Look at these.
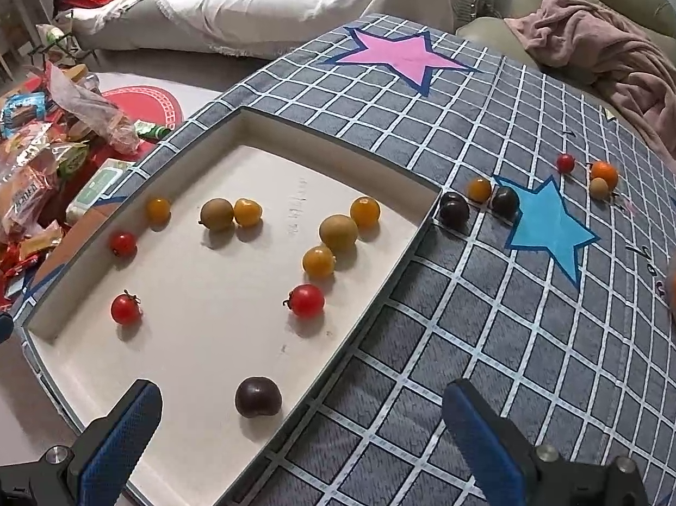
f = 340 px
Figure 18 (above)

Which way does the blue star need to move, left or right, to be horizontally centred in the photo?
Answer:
left
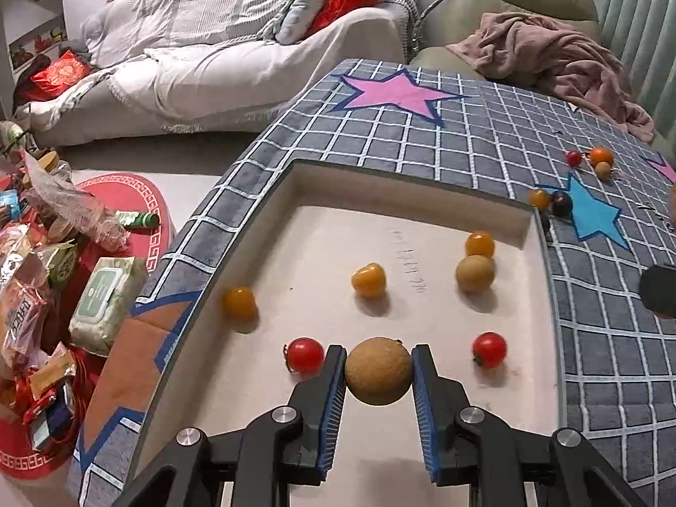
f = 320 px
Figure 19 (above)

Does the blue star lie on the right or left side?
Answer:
right
